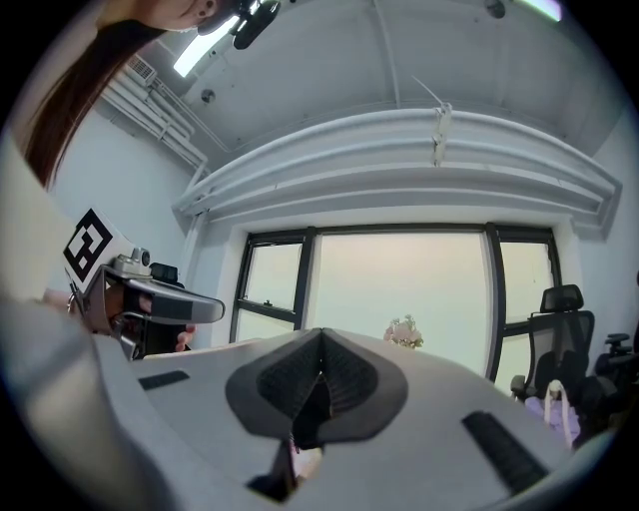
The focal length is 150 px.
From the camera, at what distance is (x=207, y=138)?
1704 mm

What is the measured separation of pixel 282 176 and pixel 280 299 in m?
1.202

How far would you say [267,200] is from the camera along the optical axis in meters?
1.541

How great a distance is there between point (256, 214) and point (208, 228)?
1077mm

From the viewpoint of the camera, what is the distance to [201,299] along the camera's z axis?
0.127 m

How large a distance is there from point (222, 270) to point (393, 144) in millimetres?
1980

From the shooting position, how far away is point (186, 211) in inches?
70.26

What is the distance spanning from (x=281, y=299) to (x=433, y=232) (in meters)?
1.624

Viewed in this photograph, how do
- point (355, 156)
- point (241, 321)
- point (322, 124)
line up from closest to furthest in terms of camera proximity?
point (322, 124) → point (355, 156) → point (241, 321)

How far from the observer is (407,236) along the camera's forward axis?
1255 mm

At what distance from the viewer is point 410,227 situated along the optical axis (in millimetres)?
1208

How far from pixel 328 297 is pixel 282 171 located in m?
1.161

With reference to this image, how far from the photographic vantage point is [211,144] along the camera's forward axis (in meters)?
1.799

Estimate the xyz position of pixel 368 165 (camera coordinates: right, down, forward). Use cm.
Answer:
(31.3, -61.3, 91.6)

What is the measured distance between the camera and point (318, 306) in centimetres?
139.2

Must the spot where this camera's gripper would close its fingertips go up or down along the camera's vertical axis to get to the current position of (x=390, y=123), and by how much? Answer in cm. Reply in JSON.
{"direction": "up", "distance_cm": 75.7}

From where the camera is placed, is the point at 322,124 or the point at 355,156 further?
the point at 355,156

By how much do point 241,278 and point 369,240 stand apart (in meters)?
1.580

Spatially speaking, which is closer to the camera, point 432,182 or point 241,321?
point 432,182

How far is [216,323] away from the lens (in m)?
1.408

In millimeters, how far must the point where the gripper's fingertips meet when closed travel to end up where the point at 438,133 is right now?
1096

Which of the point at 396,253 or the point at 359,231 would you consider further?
the point at 359,231

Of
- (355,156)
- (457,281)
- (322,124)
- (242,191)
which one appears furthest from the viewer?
(242,191)

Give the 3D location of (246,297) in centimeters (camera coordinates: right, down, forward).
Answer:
(-95.5, 53.3, 172.7)

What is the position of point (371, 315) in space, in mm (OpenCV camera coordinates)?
(412, 511, 1187)

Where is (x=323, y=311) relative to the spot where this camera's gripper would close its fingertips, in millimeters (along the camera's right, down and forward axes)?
(18, 477, 1251)

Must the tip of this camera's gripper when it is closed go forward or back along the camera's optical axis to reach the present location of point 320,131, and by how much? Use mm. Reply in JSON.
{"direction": "forward", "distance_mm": 631}
